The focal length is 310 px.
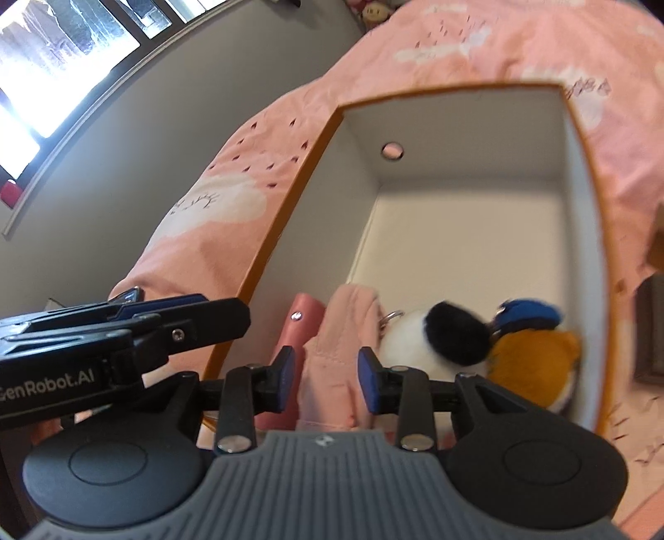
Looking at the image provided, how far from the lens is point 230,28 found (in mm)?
1055

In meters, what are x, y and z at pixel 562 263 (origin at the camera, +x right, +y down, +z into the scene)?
(0.198, -0.015, 0.205)

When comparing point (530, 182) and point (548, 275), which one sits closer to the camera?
point (548, 275)

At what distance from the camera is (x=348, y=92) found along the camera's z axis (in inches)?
19.41

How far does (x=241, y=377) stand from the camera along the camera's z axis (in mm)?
90

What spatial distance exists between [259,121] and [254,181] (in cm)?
21.0

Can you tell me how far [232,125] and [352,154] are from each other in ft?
4.013

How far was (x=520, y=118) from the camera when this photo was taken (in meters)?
0.200

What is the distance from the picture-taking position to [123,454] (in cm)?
4.4

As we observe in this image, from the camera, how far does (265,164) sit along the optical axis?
42.4cm

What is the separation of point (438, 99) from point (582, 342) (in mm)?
219

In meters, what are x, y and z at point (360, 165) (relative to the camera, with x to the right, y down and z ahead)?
(0.035, -0.119, 0.305)

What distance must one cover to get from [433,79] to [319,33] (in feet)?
4.916

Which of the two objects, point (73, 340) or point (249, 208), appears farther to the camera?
point (249, 208)

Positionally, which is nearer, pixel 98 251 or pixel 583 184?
pixel 583 184

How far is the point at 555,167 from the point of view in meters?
0.223

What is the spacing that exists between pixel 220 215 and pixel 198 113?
114.4cm

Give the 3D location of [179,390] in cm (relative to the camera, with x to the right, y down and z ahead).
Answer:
(-4.2, 3.1, 7.8)

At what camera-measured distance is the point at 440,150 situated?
27.6 cm

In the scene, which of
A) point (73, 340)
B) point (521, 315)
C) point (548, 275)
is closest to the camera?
point (73, 340)

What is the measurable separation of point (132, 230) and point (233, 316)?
1.247 m

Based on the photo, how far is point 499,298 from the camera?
224 mm

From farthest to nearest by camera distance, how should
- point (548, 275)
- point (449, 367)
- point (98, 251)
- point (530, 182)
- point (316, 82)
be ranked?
point (98, 251) > point (316, 82) > point (530, 182) > point (548, 275) > point (449, 367)
